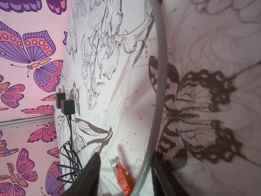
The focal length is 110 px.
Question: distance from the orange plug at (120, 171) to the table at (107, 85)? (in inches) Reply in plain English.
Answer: I get 4.0 inches.

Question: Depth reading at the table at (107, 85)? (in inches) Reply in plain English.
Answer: 6.0 inches from the camera.

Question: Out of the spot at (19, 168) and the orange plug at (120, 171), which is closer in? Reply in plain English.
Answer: The orange plug at (120, 171), by the look of it.

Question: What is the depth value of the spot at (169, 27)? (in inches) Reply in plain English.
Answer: 3.1 inches from the camera.

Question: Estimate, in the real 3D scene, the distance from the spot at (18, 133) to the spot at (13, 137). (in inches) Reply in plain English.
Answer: Best guess: 0.9 inches.

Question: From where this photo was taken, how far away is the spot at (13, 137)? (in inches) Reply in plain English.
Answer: Estimated at 23.1 inches.

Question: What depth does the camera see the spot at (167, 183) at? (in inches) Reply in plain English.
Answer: Looks like 2.6 inches.

